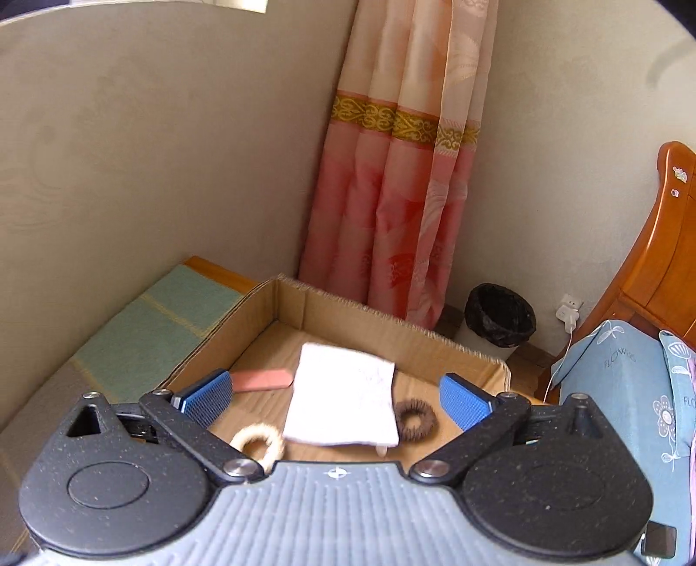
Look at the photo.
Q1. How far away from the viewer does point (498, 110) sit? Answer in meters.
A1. about 0.759 meters

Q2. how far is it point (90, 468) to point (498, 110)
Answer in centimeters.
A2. about 107.0 centimeters

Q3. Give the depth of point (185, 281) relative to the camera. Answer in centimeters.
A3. about 39.4 centimeters

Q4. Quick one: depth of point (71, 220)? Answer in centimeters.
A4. about 23.8 centimeters

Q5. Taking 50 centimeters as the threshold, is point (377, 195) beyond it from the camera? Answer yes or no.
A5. yes

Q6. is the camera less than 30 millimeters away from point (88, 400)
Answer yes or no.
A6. no

